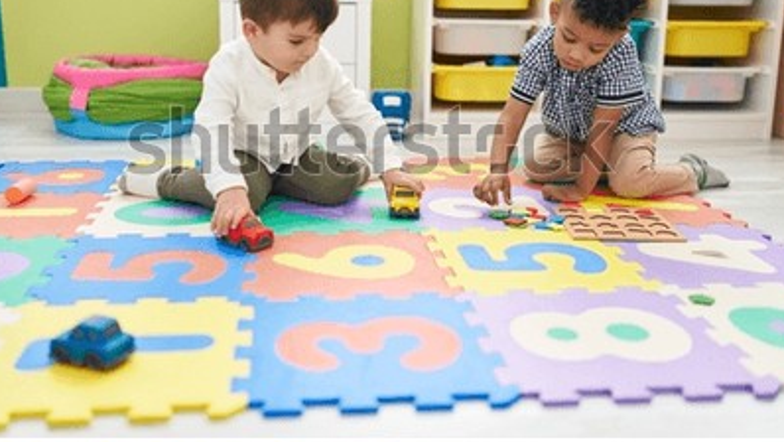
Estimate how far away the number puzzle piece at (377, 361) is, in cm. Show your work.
Endpoints: (234, 386), (498, 377)
Physical span ≈ 29.1 cm
Span in the image = √((498 − 234)² + (386 − 377)²) = 264 px
Focal length ≈ 840 px
Depth = focal length × physical span ÷ span in the image = 840 × 29.1 ÷ 264 = 92.6 cm
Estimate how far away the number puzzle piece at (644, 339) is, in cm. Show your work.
Endpoints: (473, 300), (778, 389)
Physical span ≈ 36.1 cm
Span in the image = √((778 − 473)² + (389 − 300)²) = 318 px
Depth = focal length × physical span ÷ span in the image = 840 × 36.1 ÷ 318 = 95.4 cm
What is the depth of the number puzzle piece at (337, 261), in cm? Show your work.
Endpoints: (244, 286), (447, 280)
Physical span ≈ 29.3 cm
Span in the image = √((447 − 244)² + (286 − 280)²) = 203 px
Depth = focal length × physical span ÷ span in the image = 840 × 29.3 ÷ 203 = 121.2 cm
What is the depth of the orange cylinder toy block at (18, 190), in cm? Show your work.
Endpoints: (5, 201), (36, 182)
Physical span ≈ 6.5 cm
Span in the image = √((36 − 5)² + (201 − 182)²) = 36 px
Depth = focal length × physical span ÷ span in the image = 840 × 6.5 ÷ 36 = 151.7 cm
